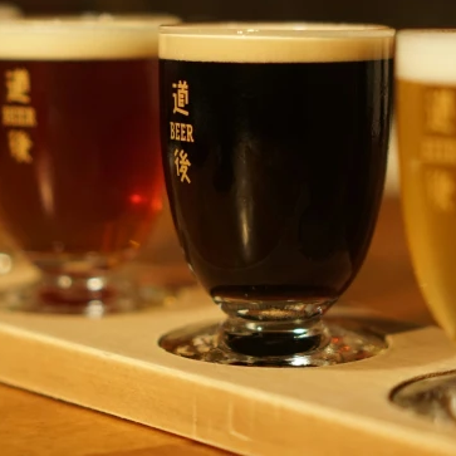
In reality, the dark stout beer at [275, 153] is 0.063 m wide.
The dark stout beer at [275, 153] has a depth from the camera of 0.583 m.
